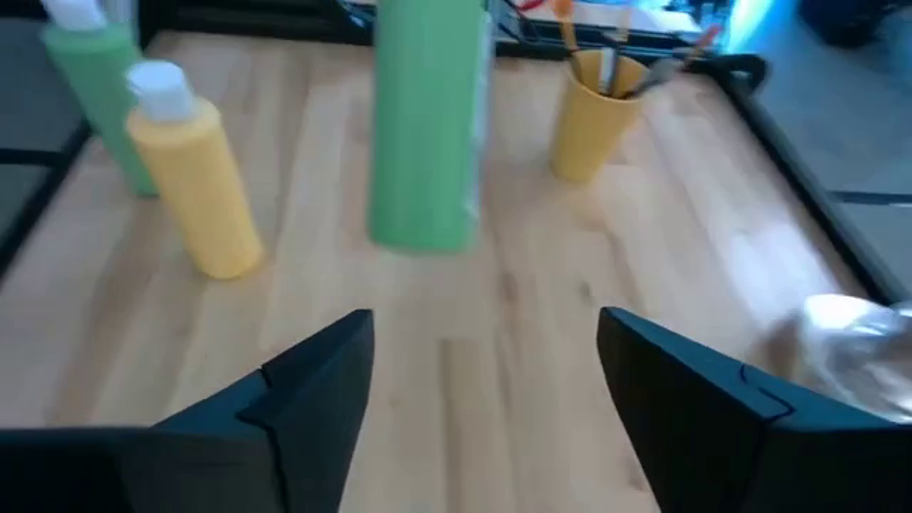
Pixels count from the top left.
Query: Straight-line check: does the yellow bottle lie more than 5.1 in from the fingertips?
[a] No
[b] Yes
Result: b
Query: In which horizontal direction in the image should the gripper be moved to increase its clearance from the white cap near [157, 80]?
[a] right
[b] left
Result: a
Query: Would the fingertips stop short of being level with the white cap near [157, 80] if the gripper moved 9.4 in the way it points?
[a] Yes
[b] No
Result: b
